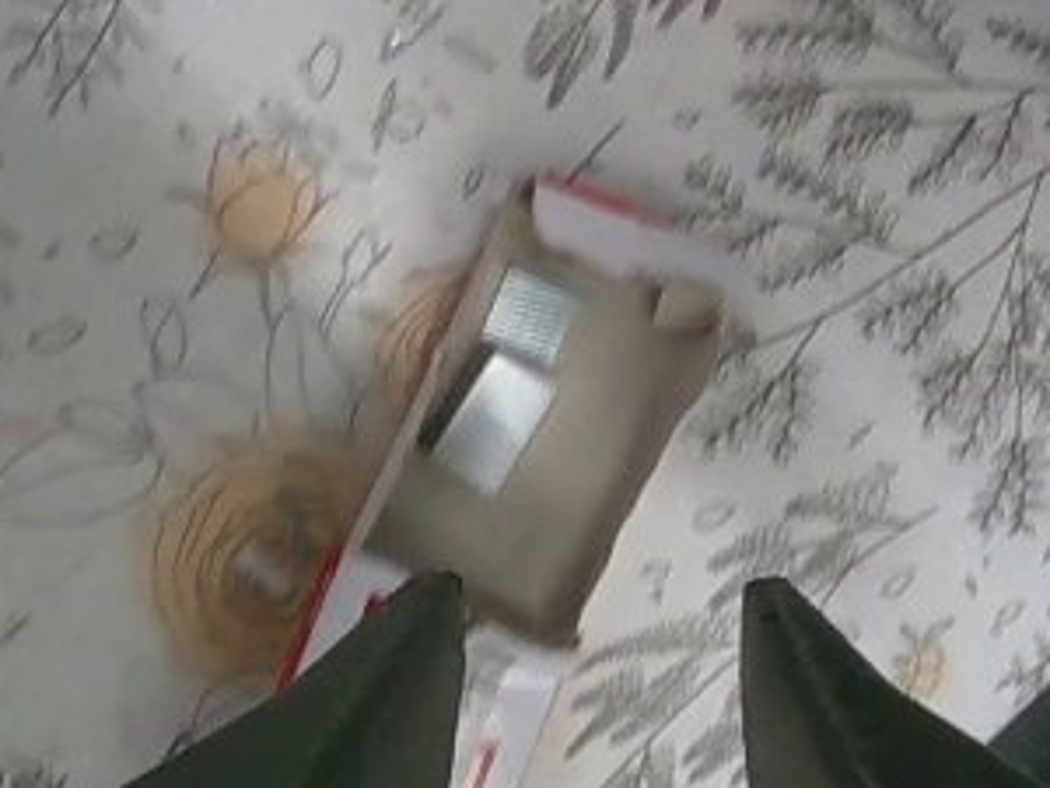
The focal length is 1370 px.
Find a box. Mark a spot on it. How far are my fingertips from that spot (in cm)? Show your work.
Where the fingertips would meet: pixel (593, 598), depth ≈ 14.9 cm
Box: pixel (575, 355), depth ≈ 21.2 cm
Forward = object depth - fingertip depth = 21.2 - 14.9 = 6.3 cm
Right of the fingertips ≈ -0.4 cm
Down from the fingertips ≈ -3.0 cm
Total distance = √(forward² + right² + down²) = √(6.3² + (-0.4)² + (-3.0)²) = 7.0 cm
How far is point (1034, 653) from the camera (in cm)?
24.7
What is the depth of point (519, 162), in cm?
21.0
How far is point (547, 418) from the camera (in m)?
0.21
